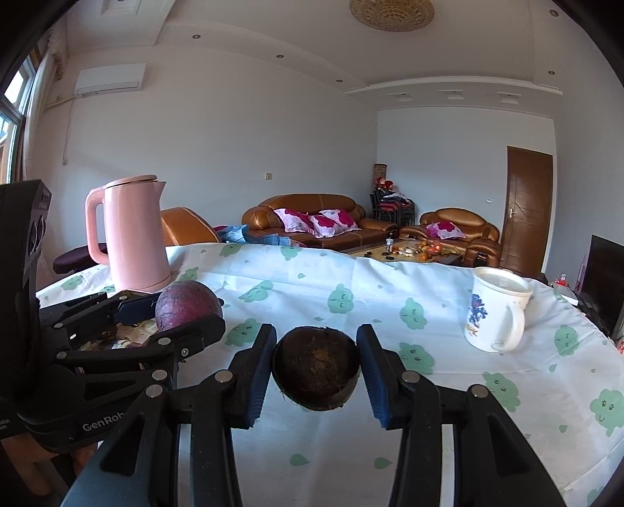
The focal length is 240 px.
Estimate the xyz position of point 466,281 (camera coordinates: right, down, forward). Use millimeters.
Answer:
(267, 23, 362)

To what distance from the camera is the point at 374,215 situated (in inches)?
162.03

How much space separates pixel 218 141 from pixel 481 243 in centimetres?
357.5

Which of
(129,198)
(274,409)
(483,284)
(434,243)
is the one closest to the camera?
(274,409)

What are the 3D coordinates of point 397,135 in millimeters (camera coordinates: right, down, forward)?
(1616, -2594, 3934)

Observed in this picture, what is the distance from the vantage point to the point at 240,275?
0.448 metres

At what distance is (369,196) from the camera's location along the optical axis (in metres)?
4.399

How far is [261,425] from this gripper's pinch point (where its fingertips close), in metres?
0.114

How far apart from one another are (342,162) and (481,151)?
2478 millimetres

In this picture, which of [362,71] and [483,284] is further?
[362,71]

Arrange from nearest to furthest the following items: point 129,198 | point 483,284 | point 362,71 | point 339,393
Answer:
point 339,393
point 483,284
point 129,198
point 362,71

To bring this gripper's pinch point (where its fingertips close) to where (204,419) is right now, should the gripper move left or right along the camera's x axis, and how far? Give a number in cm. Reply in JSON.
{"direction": "left", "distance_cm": 3.2}

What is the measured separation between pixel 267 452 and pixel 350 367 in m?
0.120

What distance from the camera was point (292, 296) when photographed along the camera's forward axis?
40.2 centimetres

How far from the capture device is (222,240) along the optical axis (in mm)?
1446

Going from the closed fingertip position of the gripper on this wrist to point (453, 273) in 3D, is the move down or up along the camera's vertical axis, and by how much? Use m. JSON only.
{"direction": "up", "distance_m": 0.027}

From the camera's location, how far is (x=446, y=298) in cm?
35.4

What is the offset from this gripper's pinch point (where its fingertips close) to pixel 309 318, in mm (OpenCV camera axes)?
(-9, 36, 214)

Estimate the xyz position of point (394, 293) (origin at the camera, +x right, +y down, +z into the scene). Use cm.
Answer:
(13.2, 4.2, 38.1)

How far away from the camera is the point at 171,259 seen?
0.500 metres

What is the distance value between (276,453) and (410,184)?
460.8 centimetres

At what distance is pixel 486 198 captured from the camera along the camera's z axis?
121.48 inches

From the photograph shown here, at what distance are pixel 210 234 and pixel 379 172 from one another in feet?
13.096

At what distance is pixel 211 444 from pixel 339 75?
4.173 metres

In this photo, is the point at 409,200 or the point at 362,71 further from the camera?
the point at 409,200

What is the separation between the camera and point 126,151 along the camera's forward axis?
5.279ft

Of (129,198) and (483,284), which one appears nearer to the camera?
(483,284)
